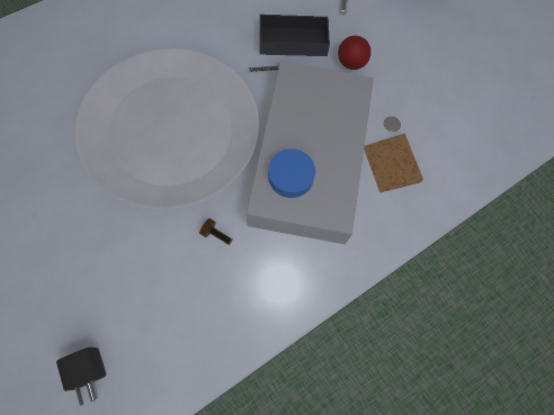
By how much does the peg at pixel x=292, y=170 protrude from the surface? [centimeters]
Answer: 1.6
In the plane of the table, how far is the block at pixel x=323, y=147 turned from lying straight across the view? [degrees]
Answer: 79
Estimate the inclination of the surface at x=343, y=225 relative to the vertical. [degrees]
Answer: 89
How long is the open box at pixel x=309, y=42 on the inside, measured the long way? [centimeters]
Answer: 7.9
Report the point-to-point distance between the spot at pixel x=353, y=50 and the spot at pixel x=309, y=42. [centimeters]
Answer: 6.8
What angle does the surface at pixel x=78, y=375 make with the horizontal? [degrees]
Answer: 1
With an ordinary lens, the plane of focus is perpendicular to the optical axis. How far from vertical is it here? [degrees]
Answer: 72
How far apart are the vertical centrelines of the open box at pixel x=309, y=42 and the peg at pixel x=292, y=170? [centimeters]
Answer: 19.7
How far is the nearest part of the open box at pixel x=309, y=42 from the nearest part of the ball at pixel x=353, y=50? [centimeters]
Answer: 1.1
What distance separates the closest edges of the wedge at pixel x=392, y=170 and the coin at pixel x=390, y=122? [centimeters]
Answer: 0.8
